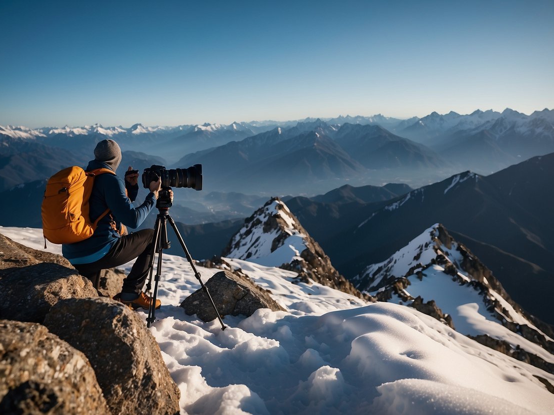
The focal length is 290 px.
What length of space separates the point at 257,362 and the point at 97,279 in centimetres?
339

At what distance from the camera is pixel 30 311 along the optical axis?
3.70 m

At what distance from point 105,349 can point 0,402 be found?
138 centimetres

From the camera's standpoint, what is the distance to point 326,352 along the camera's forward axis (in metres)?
5.61

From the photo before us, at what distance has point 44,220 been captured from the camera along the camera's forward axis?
4.33m

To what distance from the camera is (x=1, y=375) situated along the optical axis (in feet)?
6.57

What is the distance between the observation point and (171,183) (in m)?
5.44

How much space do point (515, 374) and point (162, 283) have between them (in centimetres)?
1336

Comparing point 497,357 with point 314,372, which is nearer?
point 314,372

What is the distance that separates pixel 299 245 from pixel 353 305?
25.1 m

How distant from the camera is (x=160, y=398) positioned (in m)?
3.38

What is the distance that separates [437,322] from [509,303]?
47901 mm

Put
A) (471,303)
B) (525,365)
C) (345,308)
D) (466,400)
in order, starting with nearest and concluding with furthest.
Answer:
1. (466,400)
2. (345,308)
3. (525,365)
4. (471,303)

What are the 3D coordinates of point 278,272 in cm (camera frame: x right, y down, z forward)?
(13, 479, 2143)

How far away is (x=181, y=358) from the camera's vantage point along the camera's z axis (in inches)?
194

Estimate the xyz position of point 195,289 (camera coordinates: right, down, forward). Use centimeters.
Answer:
(-290, 294, 1046)

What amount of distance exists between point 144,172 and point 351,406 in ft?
16.1

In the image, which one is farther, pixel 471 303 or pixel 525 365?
pixel 471 303

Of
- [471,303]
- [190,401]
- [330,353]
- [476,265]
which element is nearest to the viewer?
[190,401]

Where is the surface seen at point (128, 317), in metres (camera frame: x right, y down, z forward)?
(-1.75, 1.31, 3.50)

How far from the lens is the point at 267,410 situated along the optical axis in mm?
3913

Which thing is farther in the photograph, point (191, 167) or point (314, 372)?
point (191, 167)

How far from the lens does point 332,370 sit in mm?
4468
